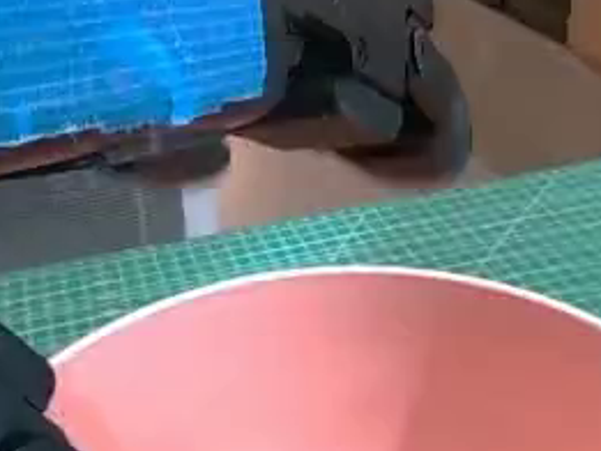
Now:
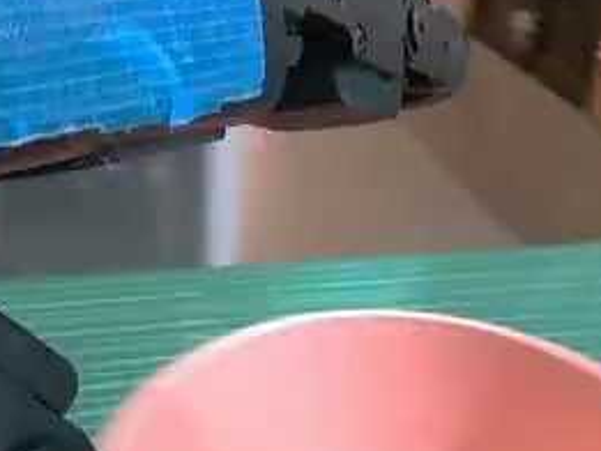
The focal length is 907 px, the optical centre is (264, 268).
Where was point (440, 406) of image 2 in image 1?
[376, 377]
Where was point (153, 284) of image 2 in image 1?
[72, 275]
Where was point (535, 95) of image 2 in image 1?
[511, 33]
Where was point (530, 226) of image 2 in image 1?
[520, 167]
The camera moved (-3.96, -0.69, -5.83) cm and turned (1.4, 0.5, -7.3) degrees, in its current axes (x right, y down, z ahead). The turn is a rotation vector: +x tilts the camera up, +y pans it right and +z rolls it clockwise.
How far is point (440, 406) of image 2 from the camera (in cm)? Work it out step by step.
Same point in image 1: (376, 377)
Lens distortion: small
With the camera's turn undone = (376, 377) rotated by (-1.4, -0.5, 7.3) degrees = (352, 412)
Parallax in x = 352 - 440 = -88 px
Pixels from centre = 352 - 264 = 88 px
Depth = (focal length * move right - pixels from centre * move ahead) / parallax = (907 * (-3.96) - 88 * (-5.83)) / (-88) = (-3591.72 - (-513.04)) / (-88) = -3078.68 / (-88) = 35.0 cm
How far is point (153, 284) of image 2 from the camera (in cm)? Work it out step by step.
Same point in image 1: (72, 275)
Lens distortion: small
With the camera's turn undone = (72, 275) rotated by (-1.4, -0.5, 7.3) degrees = (63, 272)
Parallax in x = 63 - 153 = -90 px
Pixels from centre = 63 - 264 = -201 px
Depth = (focal length * move right - pixels from centre * move ahead) / parallax = (907 * (-3.96) - (-201) * (-5.83)) / (-90) = (-3591.72 - 1171.83) / (-90) = -4763.55 / (-90) = 52.9 cm
